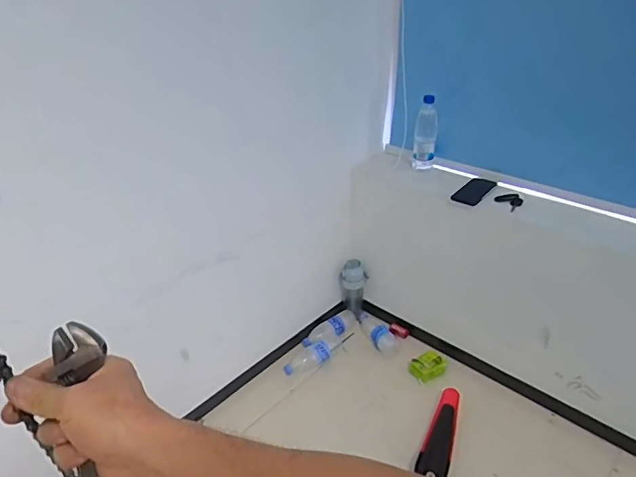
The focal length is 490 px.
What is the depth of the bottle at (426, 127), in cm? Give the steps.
Endpoints: (429, 94), (422, 167)
Physical size ≈ 21.3 cm
Size in the image = √((429 - 422)² + (167 - 94)²) = 73 px
Depth = focal length · physical size / size in the image = 490 · 21.3 / 73 = 143.0 cm
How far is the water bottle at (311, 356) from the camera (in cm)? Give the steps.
Endpoints: (283, 370), (340, 342)
Physical size ≈ 20.8 cm
Size in the image = √((340 - 283)² + (370 - 342)²) = 64 px
Depth = focal length · physical size / size in the image = 490 · 20.8 / 64 = 159.2 cm
